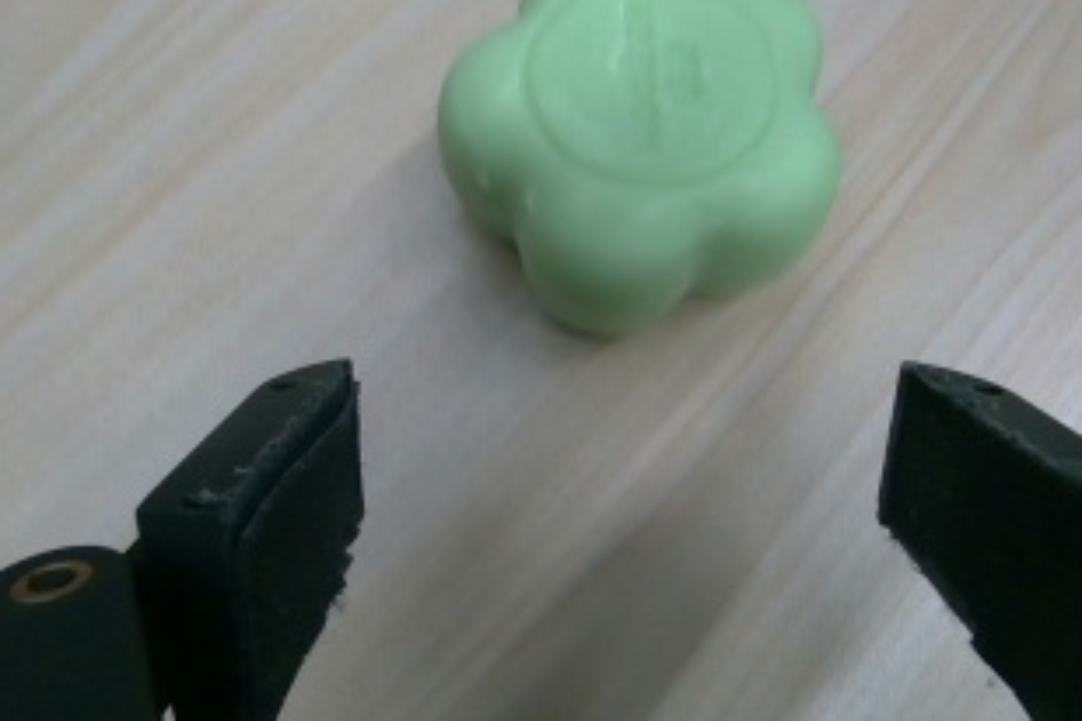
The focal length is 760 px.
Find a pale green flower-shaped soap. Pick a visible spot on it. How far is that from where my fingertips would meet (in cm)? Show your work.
Where the fingertips would meet: pixel (621, 411), depth ≈ 11.4 cm
Pale green flower-shaped soap: pixel (635, 141), depth ≈ 11.2 cm
Forward = object depth - fingertip depth = 11.2 - 11.4 = -0.2 cm
Right of the fingertips ≈ 0.2 cm
Down from the fingertips ≈ -4.0 cm
Distance = sqrt(forward^2 + right^2 + down^2) = sqrt((-0.2)^2 + 0.2^2 + (-4.0)^2) = 4.0 cm
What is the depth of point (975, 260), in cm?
14.5
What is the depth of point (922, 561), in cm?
9.0
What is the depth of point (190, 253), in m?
0.147
